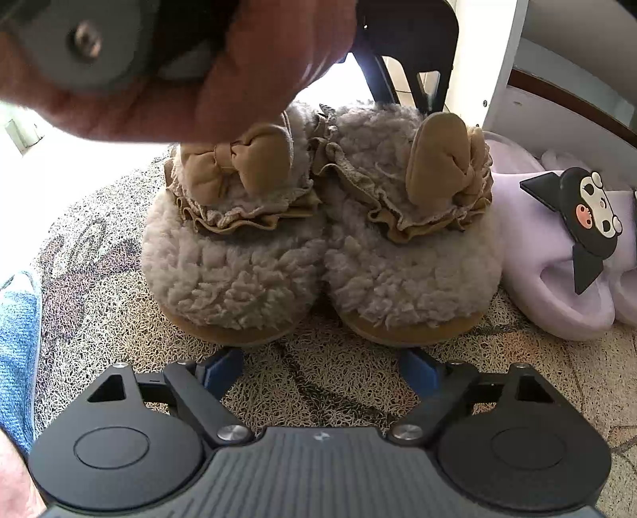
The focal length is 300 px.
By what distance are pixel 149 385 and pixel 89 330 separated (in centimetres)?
13.6

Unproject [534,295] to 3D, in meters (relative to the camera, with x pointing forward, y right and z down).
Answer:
(0.147, 0.125, 0.013)

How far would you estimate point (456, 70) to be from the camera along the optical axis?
31.7 centimetres

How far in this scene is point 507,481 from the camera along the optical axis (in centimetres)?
3.6

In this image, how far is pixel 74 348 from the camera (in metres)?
0.15

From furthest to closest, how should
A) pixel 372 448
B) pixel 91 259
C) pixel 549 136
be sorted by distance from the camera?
pixel 549 136 → pixel 91 259 → pixel 372 448

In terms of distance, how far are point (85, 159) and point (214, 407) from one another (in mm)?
442

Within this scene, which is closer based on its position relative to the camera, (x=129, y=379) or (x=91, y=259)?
(x=129, y=379)

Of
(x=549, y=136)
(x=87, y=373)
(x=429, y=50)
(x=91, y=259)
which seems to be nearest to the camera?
(x=429, y=50)

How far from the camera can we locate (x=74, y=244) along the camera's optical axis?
0.666ft

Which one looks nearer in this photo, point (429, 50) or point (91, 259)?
point (429, 50)

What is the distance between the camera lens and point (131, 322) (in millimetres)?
163

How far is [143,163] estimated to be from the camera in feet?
0.92

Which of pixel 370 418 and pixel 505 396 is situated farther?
pixel 370 418

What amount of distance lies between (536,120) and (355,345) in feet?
1.13

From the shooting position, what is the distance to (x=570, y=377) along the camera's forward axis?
14.1 centimetres

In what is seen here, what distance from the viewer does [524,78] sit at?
0.743 ft

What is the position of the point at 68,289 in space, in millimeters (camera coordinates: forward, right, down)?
(176, -207, 13)

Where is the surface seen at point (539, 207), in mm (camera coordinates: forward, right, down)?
(151, 136, -42)

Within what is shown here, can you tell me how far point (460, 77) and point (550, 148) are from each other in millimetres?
155

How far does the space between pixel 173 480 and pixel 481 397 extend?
0.09 m

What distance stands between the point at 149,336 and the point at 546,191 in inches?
10.35

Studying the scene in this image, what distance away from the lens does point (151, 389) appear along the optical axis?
0.254 feet
